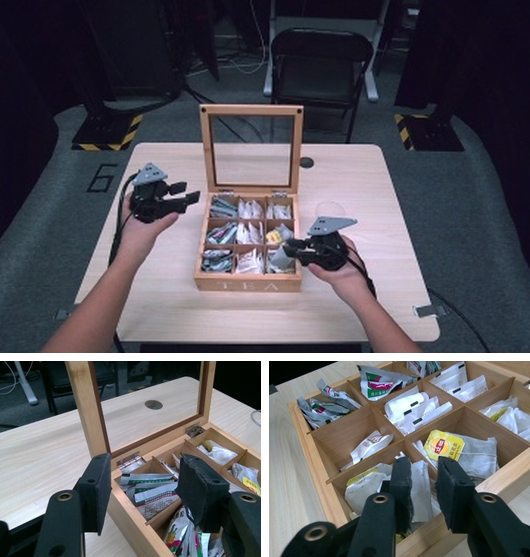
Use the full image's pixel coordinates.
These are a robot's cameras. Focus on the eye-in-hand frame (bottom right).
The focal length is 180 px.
Q: Estimate the distance between the camera and the white tea bag at (421, 487).
A: 9.9 cm
Q: Find the distance between the yellow tag at (444, 445) and the camera.
A: 15.5 cm
Q: Now find how far the yellow tag at (444, 445) is from the white tea bag at (421, 487).
A: 6.9 cm
Q: How far back from the lens is the spot at (423, 529)?
A: 10.4 cm
Q: From the viewpoint of this shot, is the spot at (417, 422) under 11 cm away? (Y/N)
A: N
Q: How far does the spot at (417, 422) sit from the spot at (423, 529)?
A: 9.3 cm
Q: what depth is the spot at (304, 508) at
A: 21.4 cm
